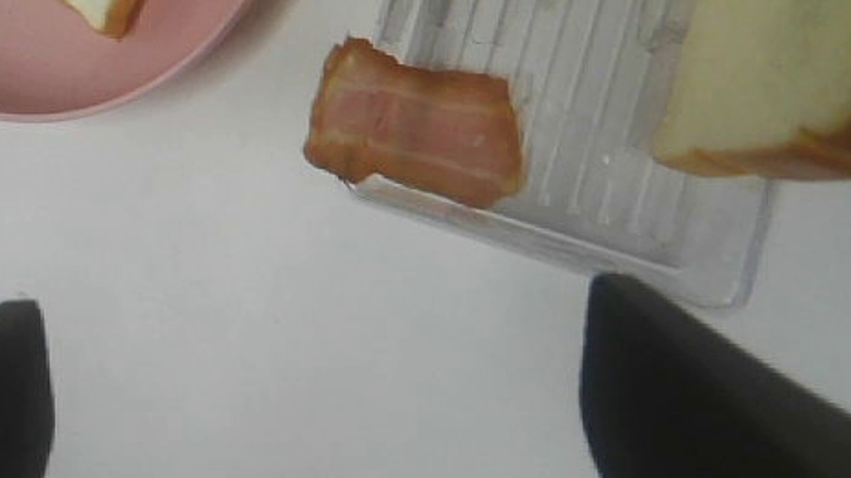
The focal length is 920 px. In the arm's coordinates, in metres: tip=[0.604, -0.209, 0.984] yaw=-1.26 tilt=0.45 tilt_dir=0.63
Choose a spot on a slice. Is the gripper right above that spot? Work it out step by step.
Slice: pixel (780, 92)
Spot straight below the gripper: (376, 232)
Error right in the picture ≈ 0.110 m
Error up in the picture ≈ 0.045 m
Picture right, in the arm's axes = (cos(yaw), sin(yaw)) = (cos(-1.26), sin(-1.26)) = (0.306, -0.952)
Picture up, in the arm's axes = (-sin(yaw), cos(yaw)) = (0.952, 0.306)
Move = error right · picture right + error up · picture up = 0.110 · (0.306, -0.952) + 0.045 · (0.952, 0.306) = (0.076, -0.091) m
Target = tip + move = (0.604, -0.209) + (0.076, -0.091) = (0.680, -0.300) m
Distance to move = √(0.076² + (-0.091)²) = 0.119 m
Lined up (within 0.02 m)? 0.119 ≥ 0.02, so no
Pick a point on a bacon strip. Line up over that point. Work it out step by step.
Bacon strip: pixel (432, 129)
Spot straight below the gripper: (376, 232)
Error right in the picture ≈ 0.021 m
Error up in the picture ≈ 0.039 m
Picture right, in the arm's axes = (cos(yaw), sin(yaw)) = (cos(-1.26), sin(-1.26)) = (0.306, -0.952)
Picture up, in the arm's axes = (-sin(yaw), cos(yaw)) = (0.952, 0.306)
Move = error right · picture right + error up · picture up = 0.021 · (0.306, -0.952) + 0.039 · (0.952, 0.306) = (0.044, -0.008) m
Target = tip + move = (0.604, -0.209) + (0.044, -0.008) = (0.648, -0.217) m
Distance to move = √(0.044² + (-0.008)²) = 0.045 m
Lined up before the move (within 0.02 m)? 0.045 ≥ 0.02, so no
